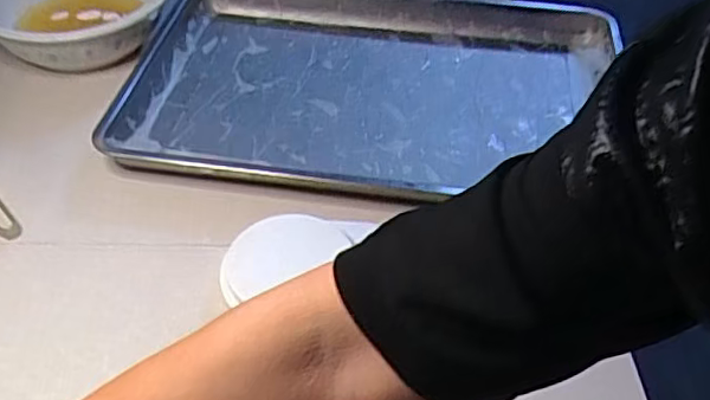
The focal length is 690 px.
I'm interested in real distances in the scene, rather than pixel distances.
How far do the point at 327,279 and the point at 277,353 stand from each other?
4.0 centimetres

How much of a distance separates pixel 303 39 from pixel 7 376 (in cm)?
60.6

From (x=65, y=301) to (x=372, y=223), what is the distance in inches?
12.22

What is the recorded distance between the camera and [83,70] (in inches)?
35.88

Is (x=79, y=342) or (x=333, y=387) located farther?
(x=79, y=342)

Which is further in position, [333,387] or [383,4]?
[383,4]

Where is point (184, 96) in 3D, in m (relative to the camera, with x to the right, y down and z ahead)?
(-0.224, -0.136, 0.896)

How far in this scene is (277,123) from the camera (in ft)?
2.816

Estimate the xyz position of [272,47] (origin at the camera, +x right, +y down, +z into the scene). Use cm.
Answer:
(-11.8, -21.8, 98.0)

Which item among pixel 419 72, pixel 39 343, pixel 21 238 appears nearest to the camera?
pixel 39 343

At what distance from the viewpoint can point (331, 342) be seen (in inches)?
12.17

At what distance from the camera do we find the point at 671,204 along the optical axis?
0.241 m

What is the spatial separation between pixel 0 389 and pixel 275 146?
0.391 meters

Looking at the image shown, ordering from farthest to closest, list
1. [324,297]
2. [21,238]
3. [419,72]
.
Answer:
1. [419,72]
2. [21,238]
3. [324,297]

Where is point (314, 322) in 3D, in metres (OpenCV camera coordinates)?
(-0.018, 0.055, 0.312)

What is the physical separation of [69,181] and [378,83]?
41.2cm

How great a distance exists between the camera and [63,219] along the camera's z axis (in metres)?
0.735

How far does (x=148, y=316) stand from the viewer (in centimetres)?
64.9

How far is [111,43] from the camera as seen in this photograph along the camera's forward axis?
86.1 cm

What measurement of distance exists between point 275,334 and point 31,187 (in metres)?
0.551

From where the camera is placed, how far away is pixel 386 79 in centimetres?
93.7

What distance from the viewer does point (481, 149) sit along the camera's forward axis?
2.760 feet
